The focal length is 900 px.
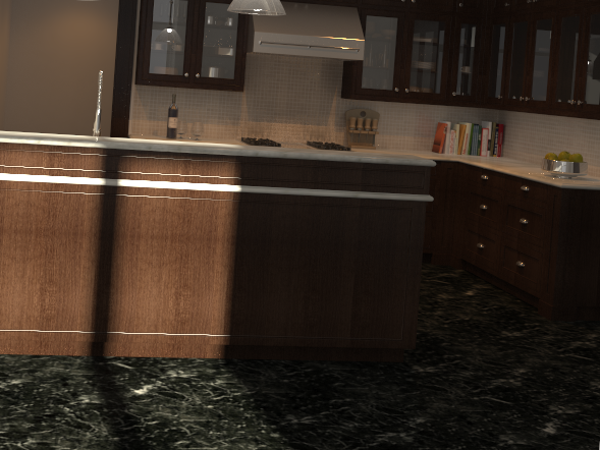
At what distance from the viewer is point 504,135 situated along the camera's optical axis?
324 inches

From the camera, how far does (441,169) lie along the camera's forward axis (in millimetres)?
7676

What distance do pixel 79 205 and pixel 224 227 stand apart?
733mm

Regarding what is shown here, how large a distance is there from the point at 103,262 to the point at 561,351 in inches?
108

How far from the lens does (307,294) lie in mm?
4745

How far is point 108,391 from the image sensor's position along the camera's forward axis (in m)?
4.15

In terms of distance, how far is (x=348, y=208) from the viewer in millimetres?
4715

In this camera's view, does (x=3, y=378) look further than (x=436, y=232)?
No

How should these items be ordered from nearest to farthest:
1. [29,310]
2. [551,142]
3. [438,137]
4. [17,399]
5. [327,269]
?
[17,399] → [29,310] → [327,269] → [551,142] → [438,137]

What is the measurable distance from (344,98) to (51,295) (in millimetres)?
4072

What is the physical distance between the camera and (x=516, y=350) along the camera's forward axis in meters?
5.43

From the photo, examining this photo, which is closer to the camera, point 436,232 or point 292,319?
point 292,319

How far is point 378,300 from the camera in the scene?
15.9 feet

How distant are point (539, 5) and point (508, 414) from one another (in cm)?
381

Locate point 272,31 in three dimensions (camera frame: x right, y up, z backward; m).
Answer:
(-0.22, 1.57, -7.18)

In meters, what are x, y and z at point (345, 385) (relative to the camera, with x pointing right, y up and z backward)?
(0.22, -0.77, -4.54)

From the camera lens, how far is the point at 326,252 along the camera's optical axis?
473 centimetres

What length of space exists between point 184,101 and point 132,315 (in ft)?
11.4

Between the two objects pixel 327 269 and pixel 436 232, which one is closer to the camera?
pixel 327 269

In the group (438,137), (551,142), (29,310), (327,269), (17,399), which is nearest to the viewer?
(17,399)

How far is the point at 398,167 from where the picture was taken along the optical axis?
4.73 m

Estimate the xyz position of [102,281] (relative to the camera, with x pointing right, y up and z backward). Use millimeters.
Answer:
(-982, -280, -4487)

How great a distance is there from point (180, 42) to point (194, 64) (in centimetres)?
22
